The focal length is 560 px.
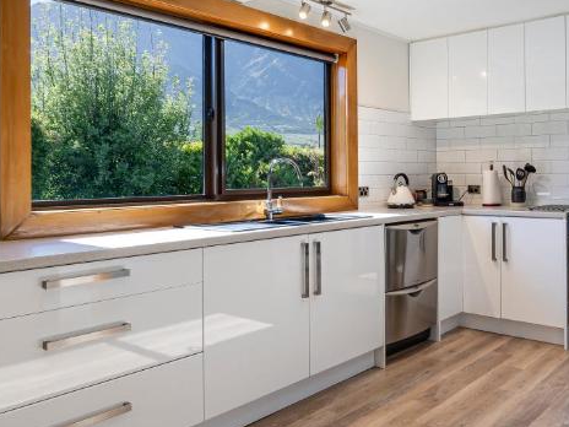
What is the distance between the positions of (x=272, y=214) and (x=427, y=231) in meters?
1.00

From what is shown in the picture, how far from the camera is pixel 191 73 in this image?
3.22 metres

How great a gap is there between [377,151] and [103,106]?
2034 millimetres

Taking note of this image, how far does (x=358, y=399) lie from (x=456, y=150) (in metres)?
2.55

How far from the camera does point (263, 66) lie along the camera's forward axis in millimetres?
3604

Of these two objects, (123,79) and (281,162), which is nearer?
(123,79)

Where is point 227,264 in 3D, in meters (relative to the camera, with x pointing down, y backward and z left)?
(0.21, -2.45, 0.21)

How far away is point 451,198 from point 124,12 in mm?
2747

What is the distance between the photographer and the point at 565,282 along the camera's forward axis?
330 cm

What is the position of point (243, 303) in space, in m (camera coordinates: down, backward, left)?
(0.39, -2.51, 0.15)

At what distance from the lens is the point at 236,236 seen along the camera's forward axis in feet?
8.09

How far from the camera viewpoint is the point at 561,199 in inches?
154

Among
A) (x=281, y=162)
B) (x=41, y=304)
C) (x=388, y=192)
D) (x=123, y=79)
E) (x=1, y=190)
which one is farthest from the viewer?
(x=388, y=192)

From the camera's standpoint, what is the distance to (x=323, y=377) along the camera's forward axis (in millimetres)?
2996

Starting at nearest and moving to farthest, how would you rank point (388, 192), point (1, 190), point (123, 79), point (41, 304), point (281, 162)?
point (41, 304) → point (1, 190) → point (123, 79) → point (281, 162) → point (388, 192)

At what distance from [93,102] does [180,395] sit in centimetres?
144

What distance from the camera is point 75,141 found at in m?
2.82

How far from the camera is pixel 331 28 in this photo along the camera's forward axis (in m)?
3.82

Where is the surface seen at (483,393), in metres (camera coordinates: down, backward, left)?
(0.93, -2.76, -1.04)

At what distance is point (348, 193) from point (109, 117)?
1681 millimetres

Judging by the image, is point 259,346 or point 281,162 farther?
point 281,162

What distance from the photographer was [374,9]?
366cm

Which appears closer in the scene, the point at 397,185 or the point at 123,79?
the point at 123,79
